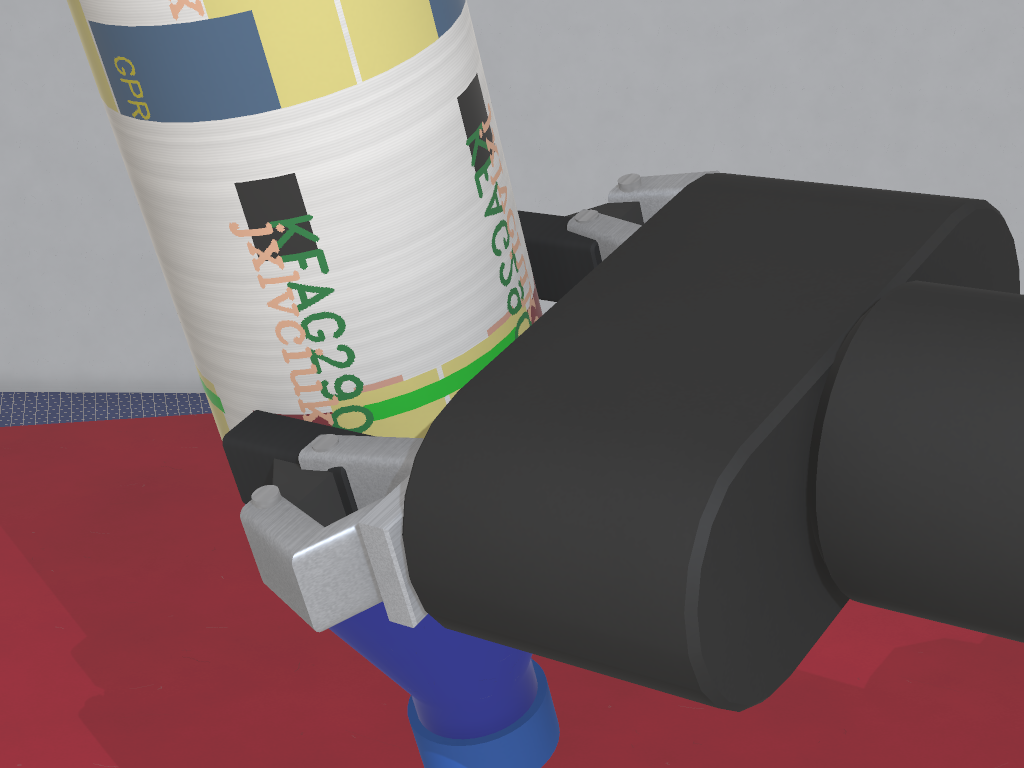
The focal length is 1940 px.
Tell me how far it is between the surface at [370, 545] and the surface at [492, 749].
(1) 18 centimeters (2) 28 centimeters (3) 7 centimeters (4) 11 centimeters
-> 4
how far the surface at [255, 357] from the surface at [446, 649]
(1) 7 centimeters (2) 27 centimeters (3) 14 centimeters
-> 1
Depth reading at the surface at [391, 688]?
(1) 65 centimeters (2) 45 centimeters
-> 1
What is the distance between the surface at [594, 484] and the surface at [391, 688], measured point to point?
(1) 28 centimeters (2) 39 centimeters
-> 2
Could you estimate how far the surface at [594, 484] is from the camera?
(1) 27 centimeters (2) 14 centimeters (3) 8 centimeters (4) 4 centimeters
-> 1
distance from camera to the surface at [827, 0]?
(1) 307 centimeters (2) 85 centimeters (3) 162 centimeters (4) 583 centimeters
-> 1
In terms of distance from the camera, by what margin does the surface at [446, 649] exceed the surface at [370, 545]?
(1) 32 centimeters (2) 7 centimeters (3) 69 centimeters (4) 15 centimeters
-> 2
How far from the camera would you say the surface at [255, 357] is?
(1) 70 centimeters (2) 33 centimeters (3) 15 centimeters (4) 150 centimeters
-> 2
